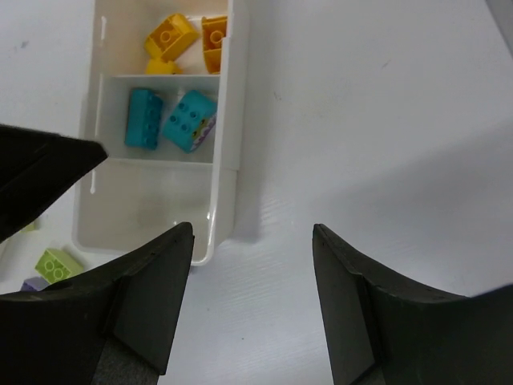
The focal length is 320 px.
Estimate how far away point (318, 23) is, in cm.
34.8
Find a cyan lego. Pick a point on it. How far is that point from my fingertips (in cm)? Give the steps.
Where the fingertips would meet: pixel (251, 230), depth ≈ 14.9 cm
Cyan lego: pixel (145, 110), depth ≈ 34.8 cm
Forward = object depth - fingertip depth = 34.8 - 14.9 = 19.9 cm
Right of the fingertips ≈ -12.5 cm
Down from the fingertips ≈ -10.8 cm
Distance = √(forward² + right² + down²) = √(19.9² + (-12.5)² + (-10.8)²) = 25.9 cm
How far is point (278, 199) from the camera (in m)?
0.353
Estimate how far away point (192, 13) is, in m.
0.370
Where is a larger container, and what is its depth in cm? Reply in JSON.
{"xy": [143, 192], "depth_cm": 38.0}
